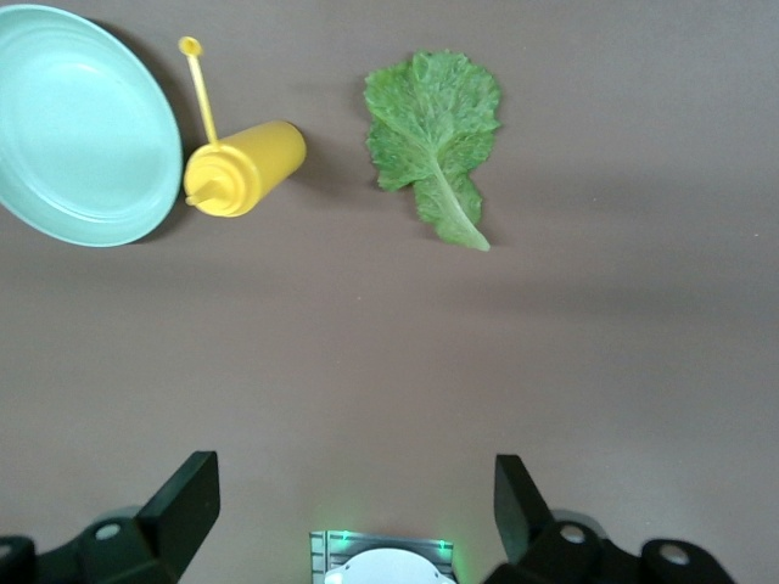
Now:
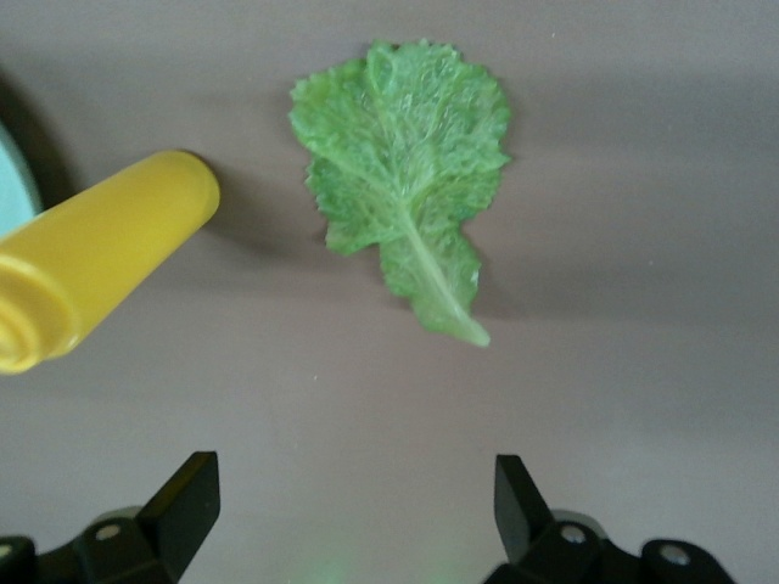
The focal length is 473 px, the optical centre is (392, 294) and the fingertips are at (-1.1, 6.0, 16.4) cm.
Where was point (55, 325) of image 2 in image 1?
[250, 189]
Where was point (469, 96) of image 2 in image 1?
[474, 85]
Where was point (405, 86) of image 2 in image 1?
[436, 77]
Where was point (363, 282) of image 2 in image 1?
[399, 217]
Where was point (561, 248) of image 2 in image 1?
[535, 188]
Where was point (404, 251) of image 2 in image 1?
[432, 187]
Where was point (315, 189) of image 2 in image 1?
[372, 147]
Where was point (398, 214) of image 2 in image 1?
[429, 160]
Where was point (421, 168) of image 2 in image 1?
[445, 128]
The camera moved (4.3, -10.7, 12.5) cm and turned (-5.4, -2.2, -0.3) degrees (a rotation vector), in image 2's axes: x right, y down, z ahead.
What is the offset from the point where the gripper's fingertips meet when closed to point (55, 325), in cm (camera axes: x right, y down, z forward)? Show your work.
Same point in image 1: (250, 189)
Lens distortion: small
Corrected for the turn = (250, 189) rotated by (5.4, 2.2, 0.3) degrees = (267, 142)
Parallax in x = 267 - 55 = 212 px
Pixels from centre = 267 - 392 = -125 px
Depth = (focal length * move right - pixels from centre * move ahead) / parallax = (473 * 4.3 - (-125) * 12.5) / 212 = (2033.9 - (-1562.5)) / 212 = 3596.4 / 212 = 17.0 cm
Right of the camera ~ -12.3 cm
Down from the camera ~ 1.1 cm
From the fingertips = (right, down, depth) - fingertips = (-12.3, 1.1, 17.0) - (-1.1, 6.0, 16.4) = (-11.2, -4.9, 0.6) cm
Would closing now pinch that exact spot? no
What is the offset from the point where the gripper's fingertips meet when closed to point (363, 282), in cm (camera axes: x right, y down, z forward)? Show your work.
Same point in image 1: (399, 217)
Lens distortion: small
Corrected for the turn = (399, 217) rotated by (5.4, 2.2, 0.3) degrees = (418, 170)
Parallax in y = 170 - 282 = -112 px
Pixels from centre = 170 - 294 = -124 px
Depth = (focal length * move down - pixels from centre * move ahead) / parallax = (473 * (-10.7) - (-124) * 12.5) / (-112) = (-5061.1 - (-1550)) / (-112) = -3511.1 / (-112) = 31.3 cm
Right of the camera = (x - centre x) * depth / focal length = (363 - 392) * 31.3 / 473 = -1.9 cm
Down from the camera = (y - centre y) * depth / focal length = (282 - 294) * 31.3 / 473 = -0.8 cm
From the fingertips = (right, down, depth) - fingertips = (-1.9, -0.8, 31.3) - (-1.1, 6.0, 16.4) = (-0.8, -6.8, 14.9) cm
Would closing now pinch that exact spot? no
